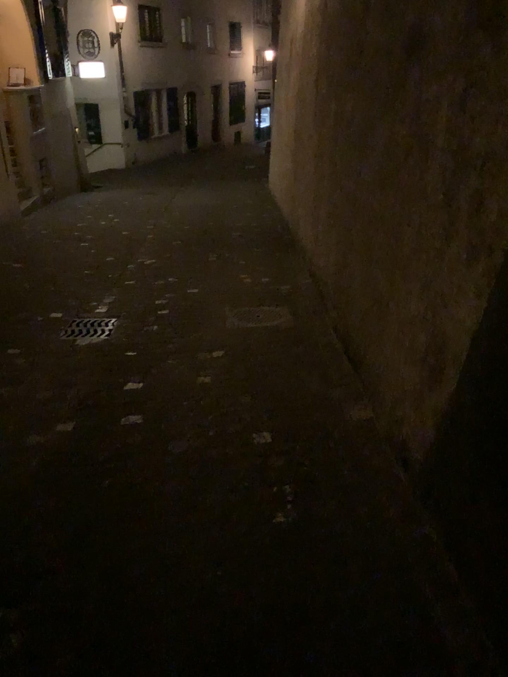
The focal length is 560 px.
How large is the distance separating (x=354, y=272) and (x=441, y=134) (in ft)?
4.67

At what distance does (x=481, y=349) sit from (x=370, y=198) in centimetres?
160

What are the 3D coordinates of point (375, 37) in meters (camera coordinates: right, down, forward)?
(0.64, -1.53, 2.91)

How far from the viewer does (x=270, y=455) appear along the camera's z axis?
8.14 feet

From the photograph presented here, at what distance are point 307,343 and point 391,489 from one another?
1.76 meters

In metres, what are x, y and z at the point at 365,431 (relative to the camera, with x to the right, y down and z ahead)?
(0.53, 0.47, 2.64)

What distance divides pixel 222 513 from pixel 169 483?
1.00 ft

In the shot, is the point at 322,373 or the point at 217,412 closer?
the point at 217,412

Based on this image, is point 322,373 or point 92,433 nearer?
point 92,433

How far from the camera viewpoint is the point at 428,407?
1945 millimetres

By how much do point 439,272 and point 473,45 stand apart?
0.70 meters

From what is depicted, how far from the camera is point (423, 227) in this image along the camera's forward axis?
209 cm

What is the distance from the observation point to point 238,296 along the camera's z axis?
497cm

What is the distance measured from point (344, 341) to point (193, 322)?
1256 millimetres

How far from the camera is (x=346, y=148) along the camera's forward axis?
3.65 meters

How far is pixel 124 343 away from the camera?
12.9 feet

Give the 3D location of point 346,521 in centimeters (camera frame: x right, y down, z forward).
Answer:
(34, 69, 204)

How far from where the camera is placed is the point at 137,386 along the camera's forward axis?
324cm

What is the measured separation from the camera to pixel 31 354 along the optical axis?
12.4 ft

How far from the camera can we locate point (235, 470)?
7.78ft
